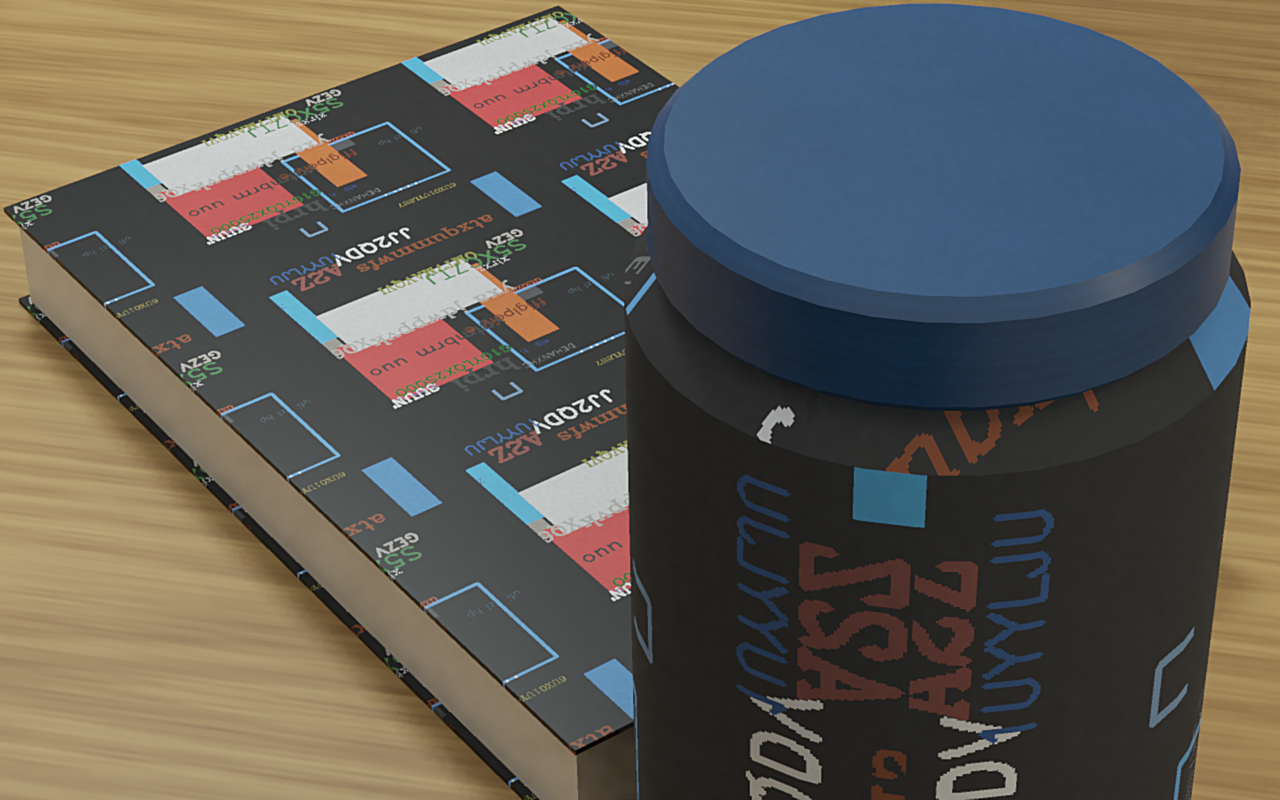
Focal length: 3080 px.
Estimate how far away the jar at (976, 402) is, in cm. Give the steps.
Real size ≈ 7.0 cm
Opposite edges: (626, 402), (1239, 402)
Size in the image = 1239 − 626 = 613 px
Distance = focal length × real size ÷ size in the image = 3080 × 7.0 ÷ 613 = 35.2 cm
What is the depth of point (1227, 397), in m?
0.348
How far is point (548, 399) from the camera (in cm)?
48.7
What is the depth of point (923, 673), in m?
0.348
